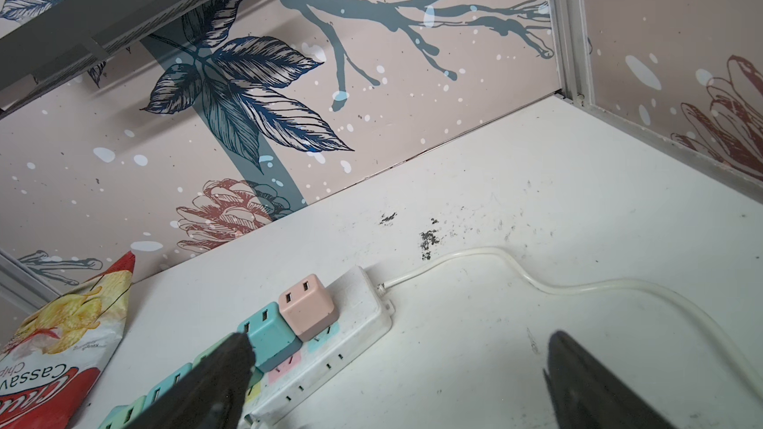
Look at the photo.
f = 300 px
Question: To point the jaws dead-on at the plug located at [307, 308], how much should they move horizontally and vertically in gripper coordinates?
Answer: left by 83 millimetres, down by 142 millimetres

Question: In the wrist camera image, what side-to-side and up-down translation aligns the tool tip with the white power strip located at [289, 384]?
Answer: left by 96 millimetres, down by 189 millimetres

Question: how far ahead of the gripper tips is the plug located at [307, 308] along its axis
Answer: about 136 millimetres

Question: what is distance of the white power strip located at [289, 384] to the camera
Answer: about 267 millimetres

